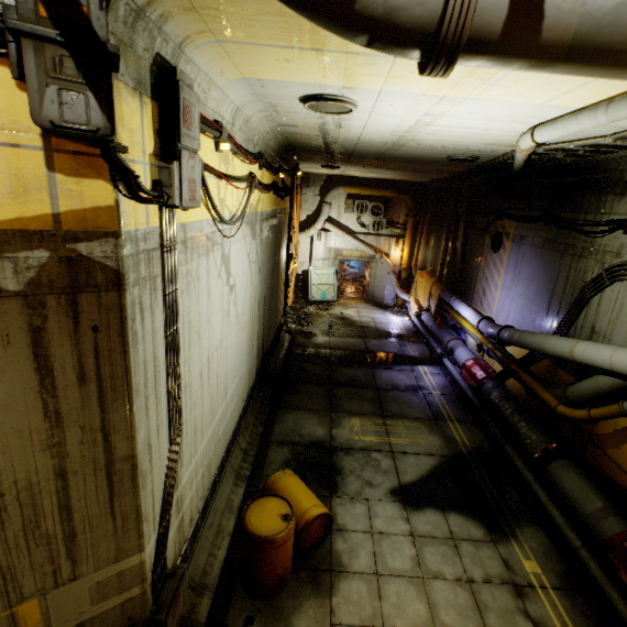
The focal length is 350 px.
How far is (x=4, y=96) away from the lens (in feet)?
7.42

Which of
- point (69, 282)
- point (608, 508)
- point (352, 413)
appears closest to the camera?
point (69, 282)

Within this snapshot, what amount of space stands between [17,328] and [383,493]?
276 inches

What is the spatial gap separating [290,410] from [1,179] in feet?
28.2

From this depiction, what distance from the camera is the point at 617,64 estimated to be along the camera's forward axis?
1.85 m

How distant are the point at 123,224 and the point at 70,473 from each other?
7.29 ft

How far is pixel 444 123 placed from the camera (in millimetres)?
5743

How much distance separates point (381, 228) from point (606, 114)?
52.7 ft

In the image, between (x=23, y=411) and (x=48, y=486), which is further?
(x=48, y=486)

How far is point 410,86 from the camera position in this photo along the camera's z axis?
411 cm

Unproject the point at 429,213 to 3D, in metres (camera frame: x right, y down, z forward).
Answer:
(6.36, -5.46, 18.82)

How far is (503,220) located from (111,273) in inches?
537

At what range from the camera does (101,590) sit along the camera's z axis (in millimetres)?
3732

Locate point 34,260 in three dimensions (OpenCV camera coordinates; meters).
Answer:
(-2.01, -0.39, 2.60)

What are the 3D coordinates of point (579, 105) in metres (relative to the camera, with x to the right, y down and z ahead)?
(3.32, -2.61, 4.19)

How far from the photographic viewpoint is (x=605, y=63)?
1848 mm

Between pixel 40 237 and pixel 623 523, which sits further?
pixel 623 523

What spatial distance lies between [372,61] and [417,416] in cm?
902

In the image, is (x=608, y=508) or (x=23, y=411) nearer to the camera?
(x=23, y=411)

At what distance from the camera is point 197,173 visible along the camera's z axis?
12.3 feet

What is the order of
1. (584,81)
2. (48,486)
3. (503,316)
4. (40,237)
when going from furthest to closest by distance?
1. (503,316)
2. (584,81)
3. (48,486)
4. (40,237)

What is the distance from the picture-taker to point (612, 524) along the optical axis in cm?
614

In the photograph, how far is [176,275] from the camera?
12.7 feet
